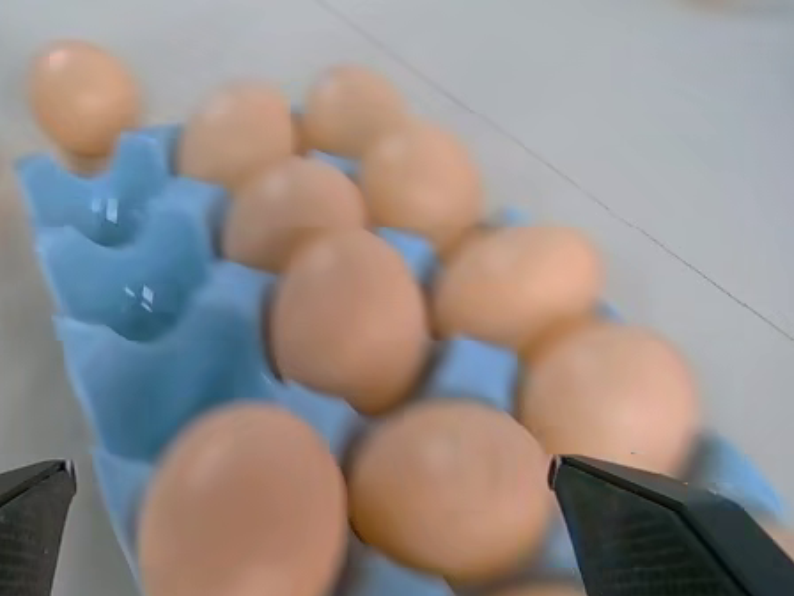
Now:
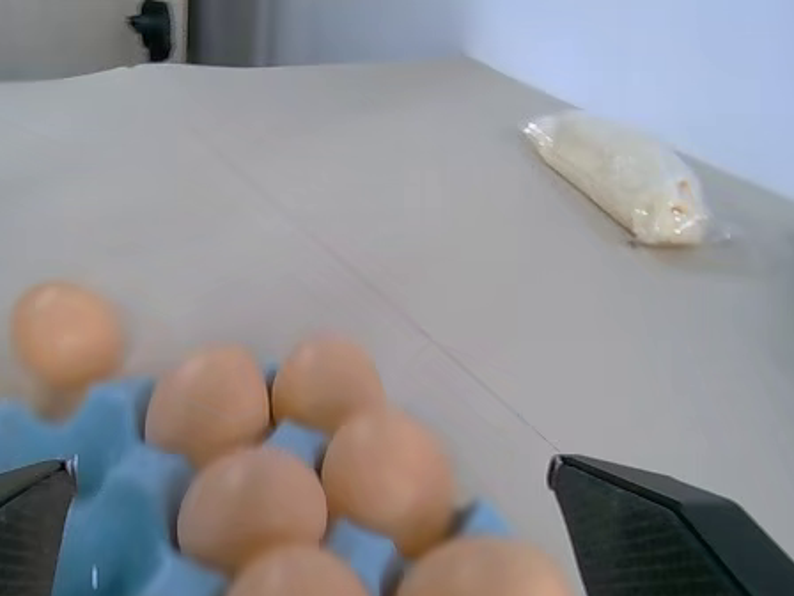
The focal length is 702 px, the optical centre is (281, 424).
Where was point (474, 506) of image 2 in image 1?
[505, 214]
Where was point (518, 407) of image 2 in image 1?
[542, 146]
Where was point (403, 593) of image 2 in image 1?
[443, 286]
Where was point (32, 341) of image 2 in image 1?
[50, 106]
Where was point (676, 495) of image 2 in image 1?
on the gripper
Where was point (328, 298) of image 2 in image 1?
[341, 58]
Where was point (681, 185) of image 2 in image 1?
out of view
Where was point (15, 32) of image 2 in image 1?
out of view
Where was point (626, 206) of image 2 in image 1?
out of view
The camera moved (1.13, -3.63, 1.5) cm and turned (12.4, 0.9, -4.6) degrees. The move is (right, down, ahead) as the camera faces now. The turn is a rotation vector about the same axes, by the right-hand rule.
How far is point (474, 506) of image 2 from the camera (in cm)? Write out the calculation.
In image 1: (505, 214)
Lens distortion: small
Corrected for the turn = (505, 214) rotated by (-12.4, -0.9, 4.6) degrees = (494, 389)
Parallax in y = 389 - 506 = -117 px
Pixels from centre = 389 - 424 = -35 px
Depth = (focal length * move down - pixels from centre * move ahead) / parallax = (702 * (-3.63) - (-35) * 1.5) / (-117) = (-2548.26 - (-52.5)) / (-117) = -2495.76 / (-117) = 21.3 cm
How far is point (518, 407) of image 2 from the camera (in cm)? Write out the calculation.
In image 1: (542, 146)
Lens distortion: small
Corrected for the turn = (542, 146) rotated by (-12.4, -0.9, 4.6) degrees = (530, 331)
Parallax in y = 331 - 407 = -76 px
Pixels from centre = 331 - 424 = -93 px
Depth = (focal length * move down - pixels from centre * move ahead) / parallax = (702 * (-3.63) - (-93) * 1.5) / (-76) = (-2548.26 - (-139.5)) / (-76) = -2408.76 / (-76) = 31.7 cm
